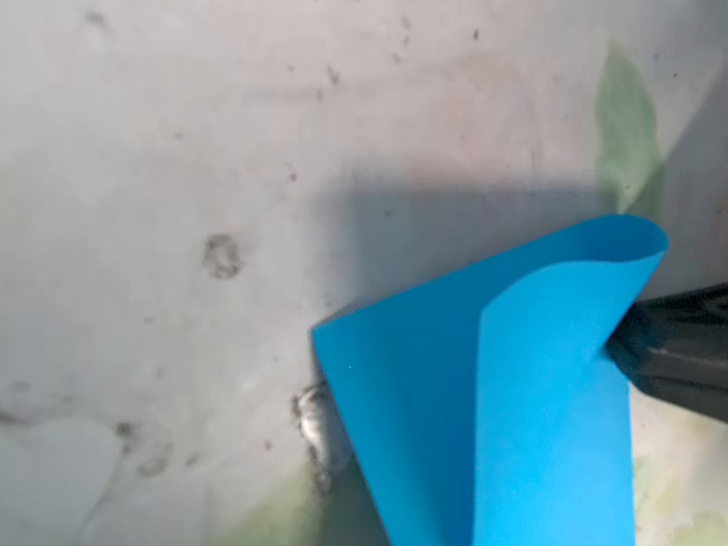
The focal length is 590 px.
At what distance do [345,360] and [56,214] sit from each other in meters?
0.033

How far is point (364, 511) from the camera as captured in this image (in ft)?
0.271

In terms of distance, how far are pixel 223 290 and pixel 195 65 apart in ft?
0.073

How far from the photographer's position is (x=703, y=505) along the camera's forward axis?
124mm

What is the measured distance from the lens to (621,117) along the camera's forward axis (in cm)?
9.4

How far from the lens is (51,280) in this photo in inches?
2.51

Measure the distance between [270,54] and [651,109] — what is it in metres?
0.067

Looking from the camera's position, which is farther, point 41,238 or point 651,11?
point 651,11

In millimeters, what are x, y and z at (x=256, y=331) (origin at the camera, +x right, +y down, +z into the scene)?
(-12, 6, 73)

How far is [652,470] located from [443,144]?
0.080 metres

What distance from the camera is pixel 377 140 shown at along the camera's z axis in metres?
0.076

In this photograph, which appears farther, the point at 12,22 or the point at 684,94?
the point at 684,94

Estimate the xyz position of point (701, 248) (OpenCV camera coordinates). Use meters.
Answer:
(0.068, -0.004, 0.109)

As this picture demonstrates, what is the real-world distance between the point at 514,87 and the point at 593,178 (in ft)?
0.070

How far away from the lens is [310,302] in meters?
0.075

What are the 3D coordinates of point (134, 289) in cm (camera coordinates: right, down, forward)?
(-2.2, 0.2, 6.7)

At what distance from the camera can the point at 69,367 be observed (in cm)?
6.5

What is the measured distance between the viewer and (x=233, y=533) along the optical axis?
0.246 feet

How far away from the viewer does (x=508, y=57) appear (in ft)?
0.271

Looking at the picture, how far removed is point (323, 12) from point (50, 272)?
38mm

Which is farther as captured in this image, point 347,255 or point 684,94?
point 684,94
